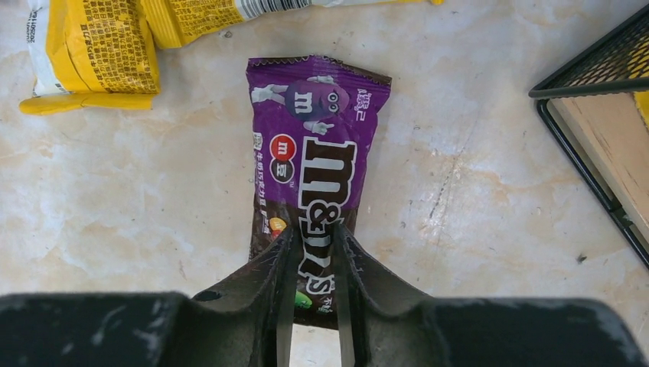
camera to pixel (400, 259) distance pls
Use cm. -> 16.7 cm
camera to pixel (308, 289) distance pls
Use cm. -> 14.2 cm
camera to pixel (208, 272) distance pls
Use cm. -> 17.9 cm
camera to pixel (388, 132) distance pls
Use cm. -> 15.4 cm
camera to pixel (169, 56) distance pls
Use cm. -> 15.6 cm
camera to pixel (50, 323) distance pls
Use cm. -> 3.1 cm
